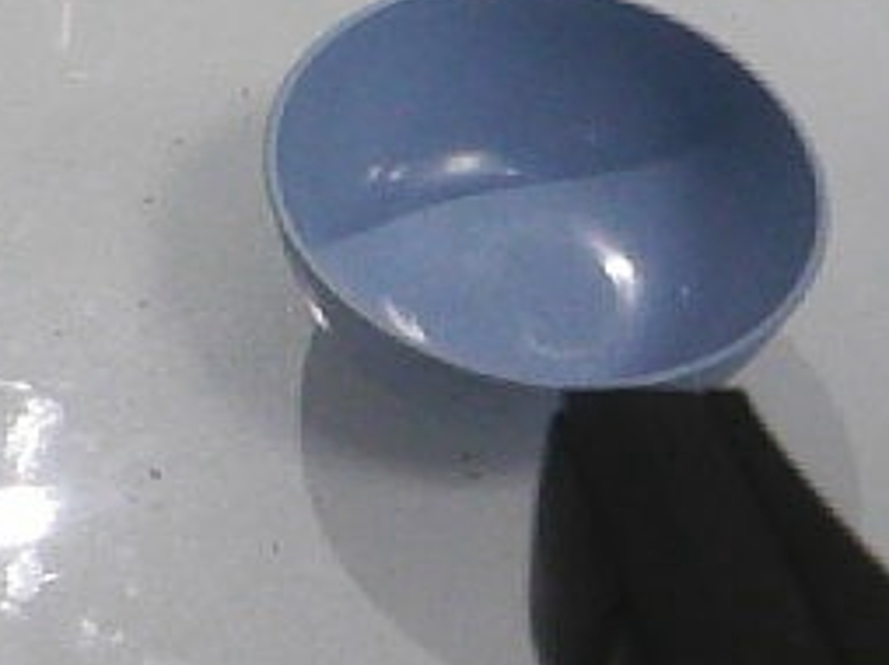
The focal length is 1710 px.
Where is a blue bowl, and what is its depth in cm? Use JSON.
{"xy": [533, 187], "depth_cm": 47.4}
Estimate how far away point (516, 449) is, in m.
0.426
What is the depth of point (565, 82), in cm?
47.1
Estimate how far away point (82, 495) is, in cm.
41.4
